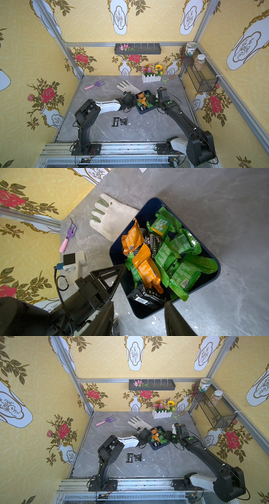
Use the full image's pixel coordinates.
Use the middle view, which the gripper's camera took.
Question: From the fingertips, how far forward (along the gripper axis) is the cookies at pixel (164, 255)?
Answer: ~0.107m.

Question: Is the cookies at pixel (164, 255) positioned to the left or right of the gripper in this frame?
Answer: Right.

